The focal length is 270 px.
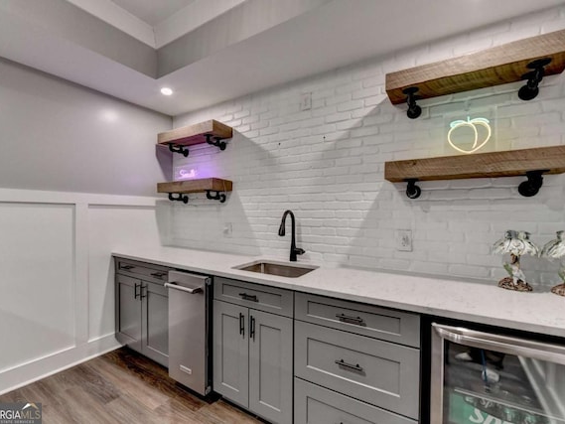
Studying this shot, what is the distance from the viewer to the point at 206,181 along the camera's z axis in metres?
2.62

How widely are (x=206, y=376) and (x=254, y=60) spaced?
7.59 feet

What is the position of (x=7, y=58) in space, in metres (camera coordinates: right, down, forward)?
(-2.02, -1.14, 2.08)

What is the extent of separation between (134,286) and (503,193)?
9.62 feet

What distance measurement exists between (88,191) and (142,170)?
564mm

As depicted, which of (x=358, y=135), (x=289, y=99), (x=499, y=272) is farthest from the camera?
(x=289, y=99)

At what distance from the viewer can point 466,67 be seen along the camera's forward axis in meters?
1.40

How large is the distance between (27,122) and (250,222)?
1.91 meters

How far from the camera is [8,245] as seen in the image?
6.97 feet

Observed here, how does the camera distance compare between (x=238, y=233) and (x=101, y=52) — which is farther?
(x=238, y=233)

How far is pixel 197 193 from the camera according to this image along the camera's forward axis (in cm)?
304

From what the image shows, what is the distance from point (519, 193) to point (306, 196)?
1382 millimetres

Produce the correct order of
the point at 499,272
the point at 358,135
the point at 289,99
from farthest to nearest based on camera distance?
1. the point at 289,99
2. the point at 358,135
3. the point at 499,272

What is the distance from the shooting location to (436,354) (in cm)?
111

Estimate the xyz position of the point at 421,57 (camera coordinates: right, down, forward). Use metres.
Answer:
(0.94, -1.04, 1.75)

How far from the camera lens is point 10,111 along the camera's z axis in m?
2.12

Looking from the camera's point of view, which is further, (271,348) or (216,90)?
(216,90)

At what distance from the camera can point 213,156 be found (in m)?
2.88

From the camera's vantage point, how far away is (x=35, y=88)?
7.34 feet

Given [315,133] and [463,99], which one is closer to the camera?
[463,99]

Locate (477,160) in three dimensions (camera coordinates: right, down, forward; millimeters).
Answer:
(1042, -276, 1377)

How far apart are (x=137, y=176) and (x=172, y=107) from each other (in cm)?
84

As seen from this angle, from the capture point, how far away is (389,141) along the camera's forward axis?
1.85m
